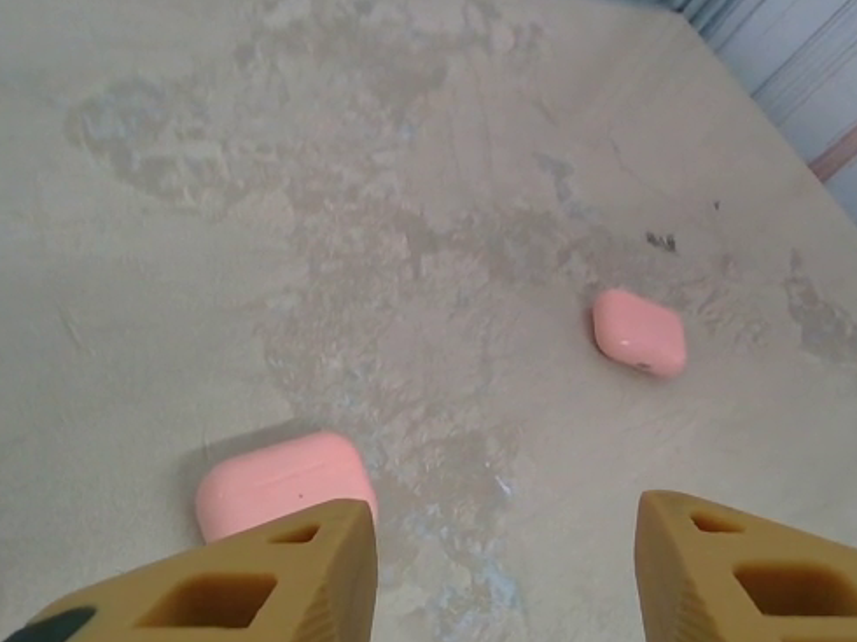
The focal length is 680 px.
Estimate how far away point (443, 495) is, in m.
0.287
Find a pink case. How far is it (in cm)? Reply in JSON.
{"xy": [254, 488], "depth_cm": 23.0}
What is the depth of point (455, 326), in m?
0.343
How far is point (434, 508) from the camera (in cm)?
28.2
